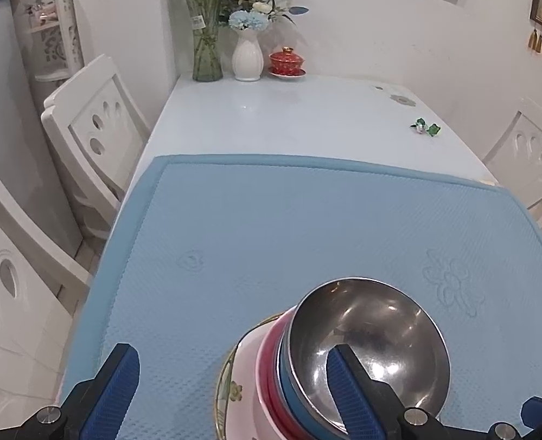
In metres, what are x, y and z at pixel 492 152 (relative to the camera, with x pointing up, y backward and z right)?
(0.246, -0.916, 0.736)

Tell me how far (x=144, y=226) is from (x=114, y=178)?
0.228 m

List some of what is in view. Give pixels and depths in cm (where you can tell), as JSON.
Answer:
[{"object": "blue bowl", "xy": [291, 389]}, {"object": "red bowl", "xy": [267, 367]}, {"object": "blue mat", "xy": [288, 237], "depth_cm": 41.8}, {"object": "white table", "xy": [288, 118], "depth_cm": 70.7}, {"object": "steel bowl", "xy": [369, 335]}, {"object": "red lidded cup", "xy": [286, 61], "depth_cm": 88.0}]

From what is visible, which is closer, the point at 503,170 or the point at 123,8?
the point at 123,8

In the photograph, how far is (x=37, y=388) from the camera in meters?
0.285

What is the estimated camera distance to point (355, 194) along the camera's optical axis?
0.498m

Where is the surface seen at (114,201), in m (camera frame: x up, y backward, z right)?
(0.037, -0.537, -0.269)

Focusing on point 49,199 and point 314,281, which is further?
point 49,199

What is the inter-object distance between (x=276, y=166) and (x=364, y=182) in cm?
14.3

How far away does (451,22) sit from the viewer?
2.822 ft

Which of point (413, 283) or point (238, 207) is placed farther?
point (238, 207)

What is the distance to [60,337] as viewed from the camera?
1.190ft

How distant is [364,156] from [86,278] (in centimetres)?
52.0

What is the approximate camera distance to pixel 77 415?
0.062 m

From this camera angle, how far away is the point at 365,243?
0.423 meters

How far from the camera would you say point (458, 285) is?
0.382m

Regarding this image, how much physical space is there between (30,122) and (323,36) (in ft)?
3.251

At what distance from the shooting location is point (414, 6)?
836 millimetres
